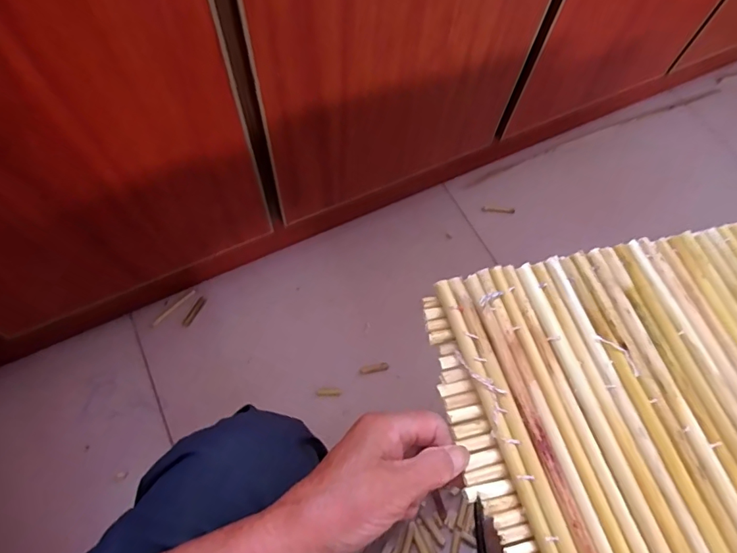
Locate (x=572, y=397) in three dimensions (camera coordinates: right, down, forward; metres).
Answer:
(0.126, 0.075, 0.292)

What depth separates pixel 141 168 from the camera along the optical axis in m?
0.450

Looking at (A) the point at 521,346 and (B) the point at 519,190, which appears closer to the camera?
(A) the point at 521,346

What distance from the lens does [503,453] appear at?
0.916 ft

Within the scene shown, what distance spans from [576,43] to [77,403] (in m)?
0.884

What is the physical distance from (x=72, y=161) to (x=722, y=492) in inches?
21.24

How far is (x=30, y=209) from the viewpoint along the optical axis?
47.3 cm

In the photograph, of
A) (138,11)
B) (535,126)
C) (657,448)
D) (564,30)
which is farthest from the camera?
(535,126)

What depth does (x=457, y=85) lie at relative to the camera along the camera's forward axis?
23.61 inches

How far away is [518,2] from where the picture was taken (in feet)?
1.728

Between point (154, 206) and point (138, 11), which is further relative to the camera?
point (154, 206)

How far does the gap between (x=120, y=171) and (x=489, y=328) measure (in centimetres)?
36.6

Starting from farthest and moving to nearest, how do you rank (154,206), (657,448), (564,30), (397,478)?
(564,30) → (154,206) → (657,448) → (397,478)

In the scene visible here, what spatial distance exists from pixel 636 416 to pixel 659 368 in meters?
0.036

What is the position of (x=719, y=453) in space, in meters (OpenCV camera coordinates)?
(0.207, 0.104, 0.278)

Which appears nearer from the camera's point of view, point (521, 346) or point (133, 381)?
point (521, 346)

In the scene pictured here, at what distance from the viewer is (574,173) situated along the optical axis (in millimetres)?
895

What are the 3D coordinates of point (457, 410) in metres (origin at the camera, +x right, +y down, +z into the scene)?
(0.056, 0.084, 0.295)

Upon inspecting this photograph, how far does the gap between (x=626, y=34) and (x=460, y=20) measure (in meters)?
0.329

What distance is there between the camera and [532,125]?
0.782m

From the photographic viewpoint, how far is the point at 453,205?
0.852 m

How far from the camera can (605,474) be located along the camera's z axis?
274 mm

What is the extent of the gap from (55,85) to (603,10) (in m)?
0.629
